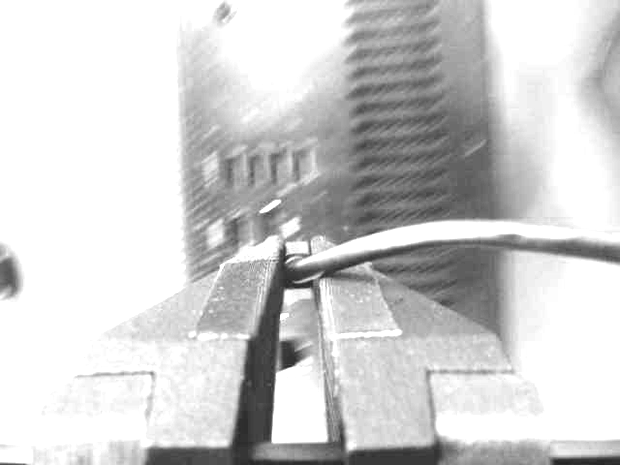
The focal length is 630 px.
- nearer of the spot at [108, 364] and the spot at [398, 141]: The spot at [108, 364].
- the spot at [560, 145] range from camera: 15 inches.
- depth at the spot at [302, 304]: 9 inches.
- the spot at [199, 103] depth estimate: 9 inches.
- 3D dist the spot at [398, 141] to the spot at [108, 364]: 6 inches.
